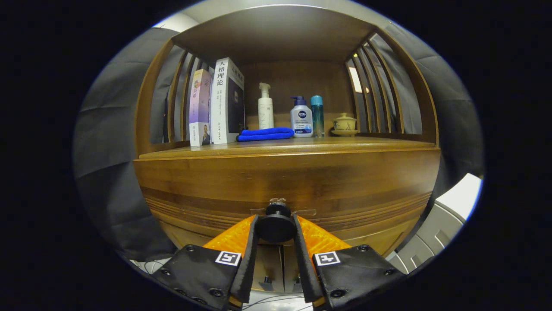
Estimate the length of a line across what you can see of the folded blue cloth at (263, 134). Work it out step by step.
Actual size: about 13.9 cm
Edges: (237, 136), (294, 132)
Size in pixels = sqrt((294 - 237)^2 + (136 - 132)^2) = 57 px
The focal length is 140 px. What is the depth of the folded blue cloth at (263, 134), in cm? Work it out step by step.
Distance from the camera = focal length * actual size / size in pixels = 140 * 13.9 / 57 = 34.1 cm
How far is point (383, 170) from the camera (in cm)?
13.4
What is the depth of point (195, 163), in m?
0.151
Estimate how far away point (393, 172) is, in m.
0.133
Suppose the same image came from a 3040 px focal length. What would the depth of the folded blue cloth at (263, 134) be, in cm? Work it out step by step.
Distance from the camera = focal length * actual size / size in pixels = 3040 * 13.9 / 57 = 741.3 cm
